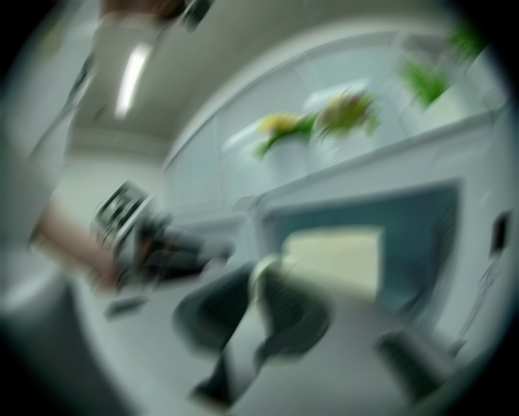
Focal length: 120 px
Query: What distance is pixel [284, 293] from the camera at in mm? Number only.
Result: 69
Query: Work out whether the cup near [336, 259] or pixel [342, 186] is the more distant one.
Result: pixel [342, 186]
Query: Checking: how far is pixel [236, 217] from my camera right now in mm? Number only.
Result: 252
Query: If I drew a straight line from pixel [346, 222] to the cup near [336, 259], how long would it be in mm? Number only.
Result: 339
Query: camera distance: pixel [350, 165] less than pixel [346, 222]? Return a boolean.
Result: true
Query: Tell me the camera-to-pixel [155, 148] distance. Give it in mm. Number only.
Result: 2048
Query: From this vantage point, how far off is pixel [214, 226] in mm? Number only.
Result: 239
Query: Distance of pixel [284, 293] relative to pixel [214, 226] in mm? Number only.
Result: 202
